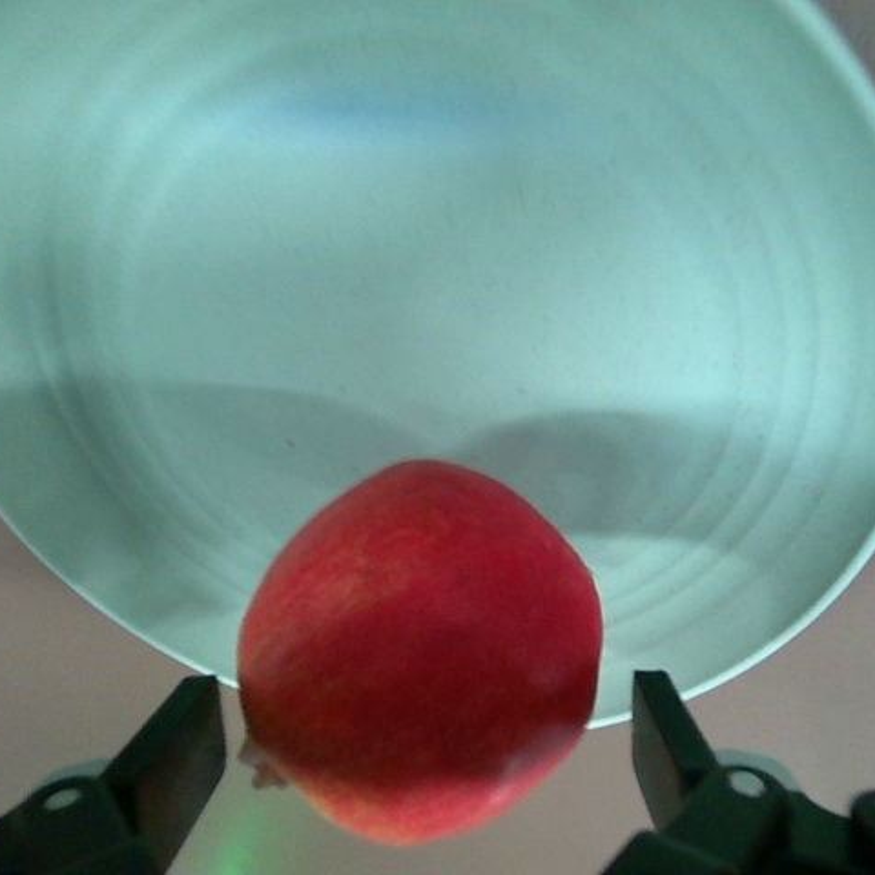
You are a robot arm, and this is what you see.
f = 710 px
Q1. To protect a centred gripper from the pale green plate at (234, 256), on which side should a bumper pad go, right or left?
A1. left

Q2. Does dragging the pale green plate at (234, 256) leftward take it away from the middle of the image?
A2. yes

